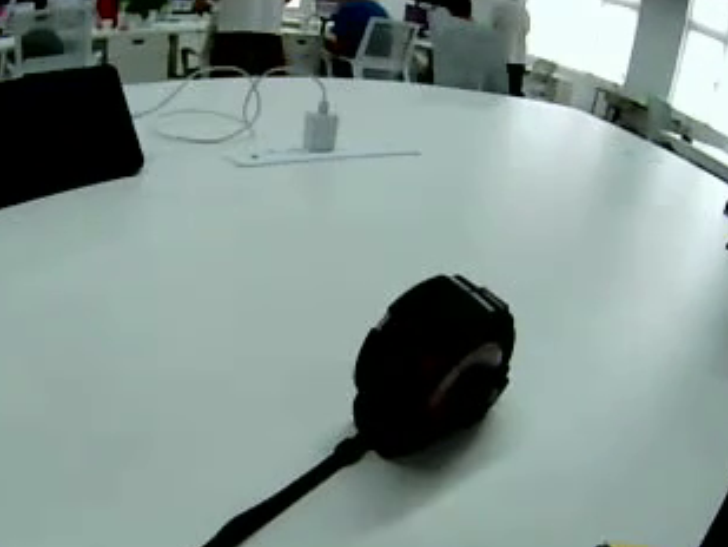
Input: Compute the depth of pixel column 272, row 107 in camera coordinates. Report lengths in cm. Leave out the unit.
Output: 89.0
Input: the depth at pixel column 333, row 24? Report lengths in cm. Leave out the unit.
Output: 328.8
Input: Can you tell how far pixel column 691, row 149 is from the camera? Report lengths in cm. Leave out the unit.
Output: 322.6
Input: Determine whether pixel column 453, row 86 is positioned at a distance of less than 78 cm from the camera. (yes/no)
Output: no
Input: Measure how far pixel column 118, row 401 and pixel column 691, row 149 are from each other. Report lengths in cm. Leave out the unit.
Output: 416.1
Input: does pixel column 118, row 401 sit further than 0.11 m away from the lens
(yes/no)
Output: yes
